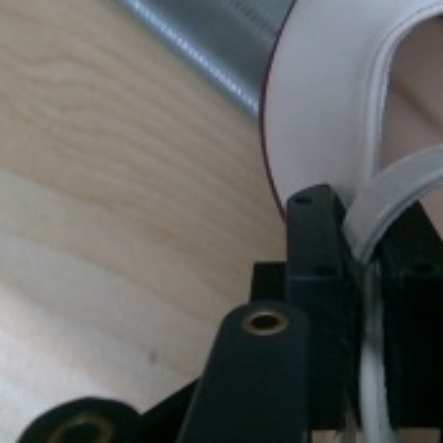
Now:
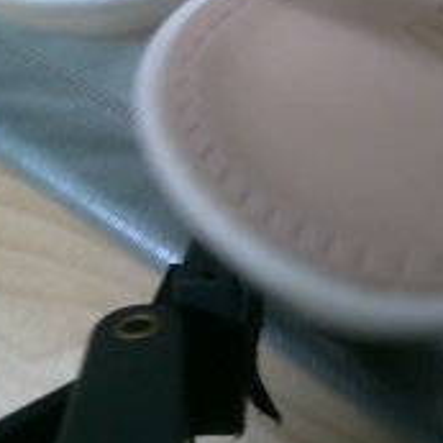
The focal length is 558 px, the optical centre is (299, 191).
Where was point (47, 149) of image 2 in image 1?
out of view
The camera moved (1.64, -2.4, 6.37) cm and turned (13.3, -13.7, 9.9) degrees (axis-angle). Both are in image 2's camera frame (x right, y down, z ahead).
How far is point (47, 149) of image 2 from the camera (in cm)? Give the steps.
Same point in image 1: out of view, so can't triangulate
Depth ≈ 14.0 cm
